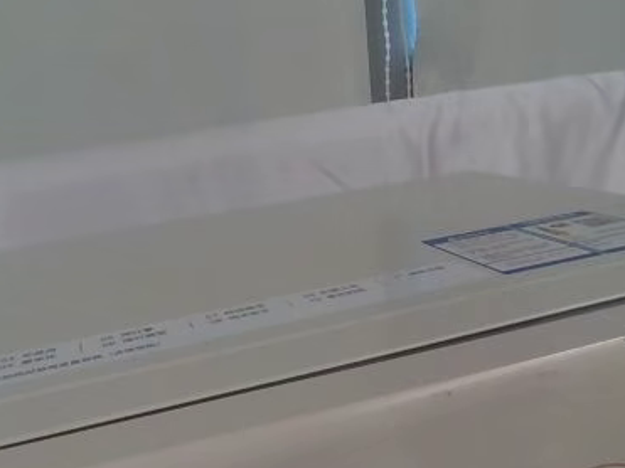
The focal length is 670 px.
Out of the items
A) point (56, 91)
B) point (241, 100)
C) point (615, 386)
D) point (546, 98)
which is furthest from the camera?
point (241, 100)

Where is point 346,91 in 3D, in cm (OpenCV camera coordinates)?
(3.8, -16.5, 80.3)

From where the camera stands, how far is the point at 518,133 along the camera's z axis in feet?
1.966

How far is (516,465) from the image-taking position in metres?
0.186

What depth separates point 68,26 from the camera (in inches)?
27.21

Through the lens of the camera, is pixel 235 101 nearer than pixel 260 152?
No

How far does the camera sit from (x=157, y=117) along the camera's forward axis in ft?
2.411

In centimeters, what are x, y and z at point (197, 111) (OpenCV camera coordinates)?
(-12.8, -13.4, 74.9)

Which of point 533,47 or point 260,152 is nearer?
point 260,152

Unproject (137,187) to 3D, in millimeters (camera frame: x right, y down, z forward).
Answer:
(-129, -34, 488)

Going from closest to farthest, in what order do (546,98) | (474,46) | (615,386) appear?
(615,386) < (546,98) < (474,46)

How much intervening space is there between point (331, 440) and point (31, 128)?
2.049 feet

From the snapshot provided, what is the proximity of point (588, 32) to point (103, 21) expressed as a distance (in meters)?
0.608

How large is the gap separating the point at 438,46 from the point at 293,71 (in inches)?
7.39

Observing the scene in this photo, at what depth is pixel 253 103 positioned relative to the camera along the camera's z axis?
768 millimetres

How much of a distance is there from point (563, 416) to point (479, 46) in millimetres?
738

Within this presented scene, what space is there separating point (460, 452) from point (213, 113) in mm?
624

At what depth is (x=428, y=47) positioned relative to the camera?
0.835m

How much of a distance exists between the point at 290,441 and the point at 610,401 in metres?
0.094

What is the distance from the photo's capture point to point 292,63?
777mm

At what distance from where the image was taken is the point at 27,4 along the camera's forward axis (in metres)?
0.675

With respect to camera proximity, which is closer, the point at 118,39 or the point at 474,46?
the point at 118,39

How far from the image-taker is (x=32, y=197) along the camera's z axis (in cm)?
46.5
